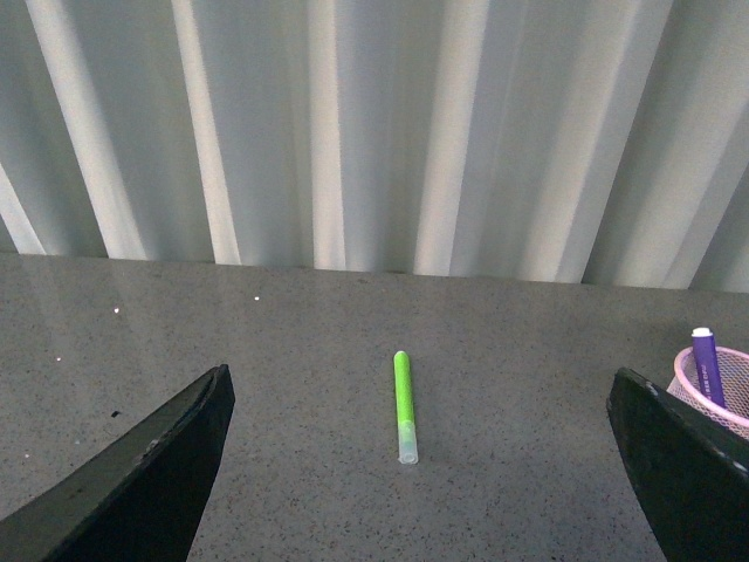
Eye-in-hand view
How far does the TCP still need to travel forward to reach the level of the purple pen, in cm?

23.4 cm.

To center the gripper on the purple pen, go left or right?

Right.

